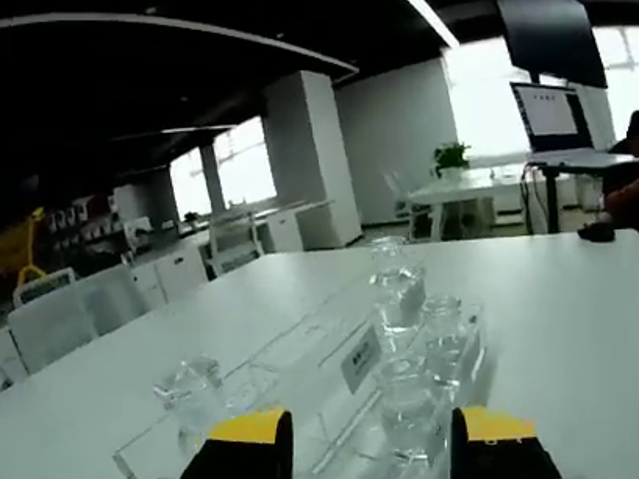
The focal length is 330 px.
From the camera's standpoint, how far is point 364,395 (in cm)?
20.3

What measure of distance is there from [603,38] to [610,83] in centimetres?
73.6

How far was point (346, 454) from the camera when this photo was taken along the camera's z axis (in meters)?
0.172

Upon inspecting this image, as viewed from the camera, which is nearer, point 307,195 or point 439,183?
point 439,183

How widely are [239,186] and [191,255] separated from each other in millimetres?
3871

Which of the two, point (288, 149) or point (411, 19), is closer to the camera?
point (411, 19)

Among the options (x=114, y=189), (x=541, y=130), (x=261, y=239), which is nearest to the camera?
(x=541, y=130)

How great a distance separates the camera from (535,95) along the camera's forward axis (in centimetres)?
76.7

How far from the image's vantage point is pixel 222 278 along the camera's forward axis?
1.064 meters

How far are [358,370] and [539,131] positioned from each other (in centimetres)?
89.9

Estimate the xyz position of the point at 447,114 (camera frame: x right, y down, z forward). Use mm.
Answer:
(1881, -1922, 4482)

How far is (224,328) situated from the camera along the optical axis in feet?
2.042

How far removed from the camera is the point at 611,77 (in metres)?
2.852

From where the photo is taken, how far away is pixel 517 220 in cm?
376.1

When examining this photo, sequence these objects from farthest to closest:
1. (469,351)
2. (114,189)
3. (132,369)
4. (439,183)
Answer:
(114,189)
(439,183)
(132,369)
(469,351)

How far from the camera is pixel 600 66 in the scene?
0.748 meters

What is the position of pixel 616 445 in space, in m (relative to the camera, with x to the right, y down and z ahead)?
(0.219, 0.160, 0.135)

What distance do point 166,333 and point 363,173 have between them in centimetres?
512.9

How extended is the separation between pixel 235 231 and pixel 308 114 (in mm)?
2304

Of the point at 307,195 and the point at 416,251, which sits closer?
the point at 416,251

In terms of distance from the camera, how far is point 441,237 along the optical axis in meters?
2.261

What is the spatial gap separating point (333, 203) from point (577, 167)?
155.67 inches

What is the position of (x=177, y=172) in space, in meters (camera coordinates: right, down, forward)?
(-2.991, -1.388, 6.345)
